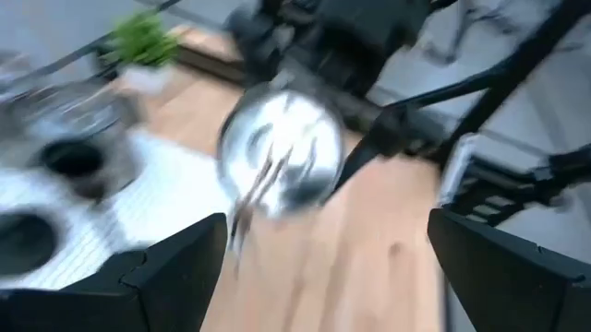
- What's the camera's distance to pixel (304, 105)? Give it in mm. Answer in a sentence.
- It's about 173 mm away.
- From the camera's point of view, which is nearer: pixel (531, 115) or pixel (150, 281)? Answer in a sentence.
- Pixel (150, 281) is the nearer one.
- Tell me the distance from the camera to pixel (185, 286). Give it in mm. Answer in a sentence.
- That's 77 mm.
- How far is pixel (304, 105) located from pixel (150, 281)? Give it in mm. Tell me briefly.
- About 130 mm apart.
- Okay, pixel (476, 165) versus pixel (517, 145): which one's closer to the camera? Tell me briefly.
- Closer: pixel (476, 165)
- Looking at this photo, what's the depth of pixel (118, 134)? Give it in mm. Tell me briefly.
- Depth: 282 mm.
